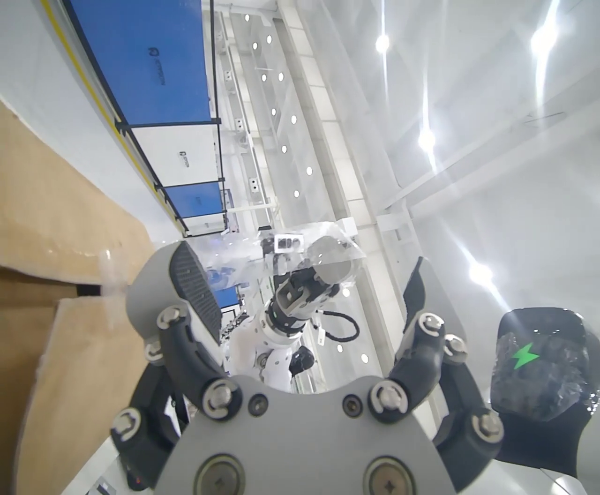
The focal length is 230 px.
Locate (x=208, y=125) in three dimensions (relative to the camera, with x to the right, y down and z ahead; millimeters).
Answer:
(-1250, -1547, 2784)

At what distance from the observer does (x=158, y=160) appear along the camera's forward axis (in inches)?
122.34

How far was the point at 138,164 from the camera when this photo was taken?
295.6 centimetres

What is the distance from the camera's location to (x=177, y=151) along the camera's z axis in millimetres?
3045

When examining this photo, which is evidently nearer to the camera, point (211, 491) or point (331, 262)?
point (211, 491)

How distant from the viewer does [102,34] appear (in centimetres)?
155.9

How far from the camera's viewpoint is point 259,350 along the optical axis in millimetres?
337

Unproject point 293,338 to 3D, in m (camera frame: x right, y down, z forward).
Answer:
(-0.019, 0.137, 0.335)

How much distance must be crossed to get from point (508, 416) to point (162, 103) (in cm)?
330.1

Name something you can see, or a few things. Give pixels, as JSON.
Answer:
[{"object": "tape", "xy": [318, 247]}, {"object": "box", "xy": [48, 235]}]

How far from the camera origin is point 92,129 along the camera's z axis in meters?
1.849

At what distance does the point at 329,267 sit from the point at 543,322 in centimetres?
43.3

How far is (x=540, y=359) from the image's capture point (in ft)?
1.084

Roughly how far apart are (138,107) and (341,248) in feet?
10.202

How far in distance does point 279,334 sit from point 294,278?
4.04 inches

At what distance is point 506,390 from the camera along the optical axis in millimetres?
350

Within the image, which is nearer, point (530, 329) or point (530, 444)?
point (530, 444)
